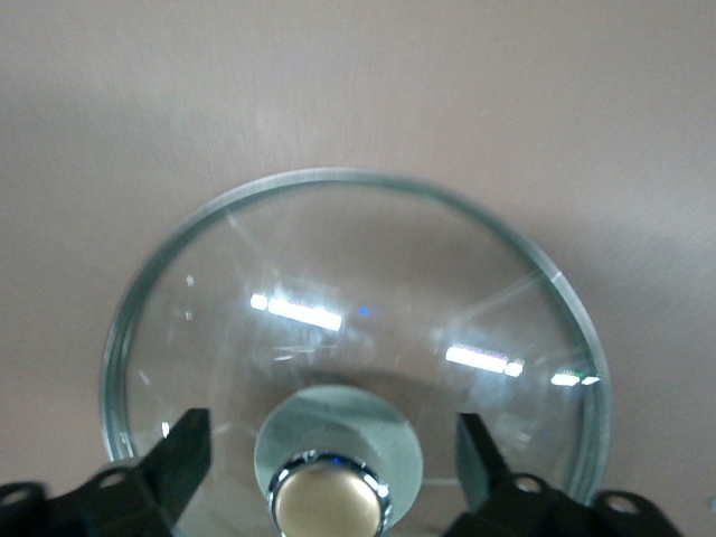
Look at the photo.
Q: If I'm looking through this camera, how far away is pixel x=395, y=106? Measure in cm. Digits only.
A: 18.7
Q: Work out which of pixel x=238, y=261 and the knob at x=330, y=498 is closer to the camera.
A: knob at x=330, y=498
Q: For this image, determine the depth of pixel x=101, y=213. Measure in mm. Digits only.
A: 205
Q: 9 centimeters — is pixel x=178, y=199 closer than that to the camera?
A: nope
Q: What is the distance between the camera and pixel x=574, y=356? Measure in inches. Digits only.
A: 7.8
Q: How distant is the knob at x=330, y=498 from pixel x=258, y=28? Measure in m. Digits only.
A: 0.191
